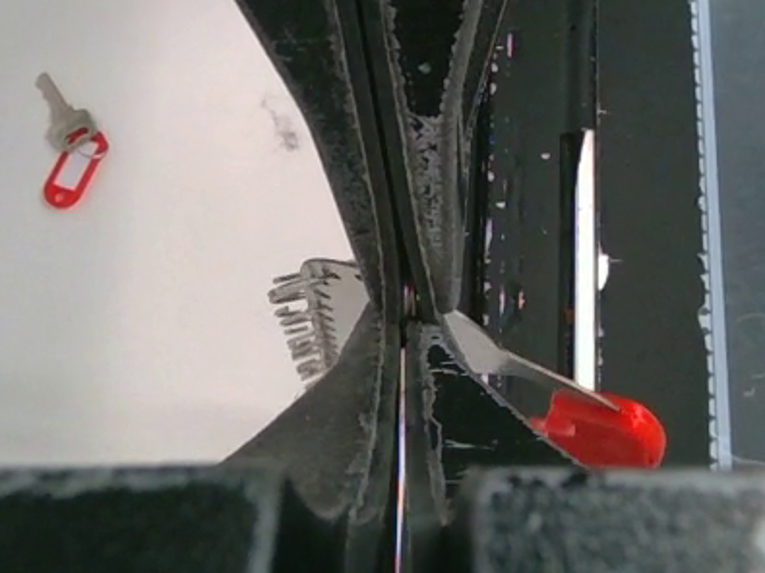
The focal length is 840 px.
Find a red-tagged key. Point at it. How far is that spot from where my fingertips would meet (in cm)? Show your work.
Where the fingertips would meet: at (404, 315), depth: about 14.9 cm
Red-tagged key: at (80, 159), depth: about 46.4 cm
Ahead = object depth - fingertip depth = 46.4 - 14.9 = 31.5 cm
Right of the fingertips: about -18.4 cm
Down from the fingertips: about -4.9 cm
Straight-line distance = sqrt(ahead^2 + right^2 + down^2) = sqrt(31.5^2 + (-18.4)^2 + (-4.9)^2) = 36.8 cm
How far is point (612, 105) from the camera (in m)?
0.476
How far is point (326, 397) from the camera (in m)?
0.098
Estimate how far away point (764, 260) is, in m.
0.451
